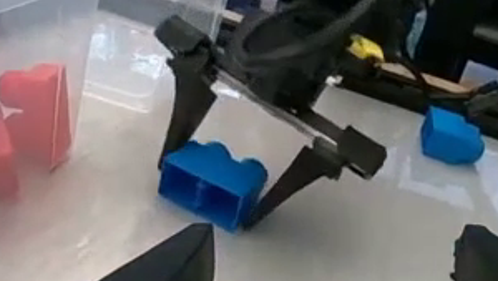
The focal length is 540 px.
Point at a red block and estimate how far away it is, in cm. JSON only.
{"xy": [29, 90], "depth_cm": 31.4}
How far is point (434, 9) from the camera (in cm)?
92.2
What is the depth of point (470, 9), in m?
0.904
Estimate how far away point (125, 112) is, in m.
0.470
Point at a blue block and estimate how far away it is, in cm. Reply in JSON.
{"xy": [209, 182], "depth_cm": 35.7}
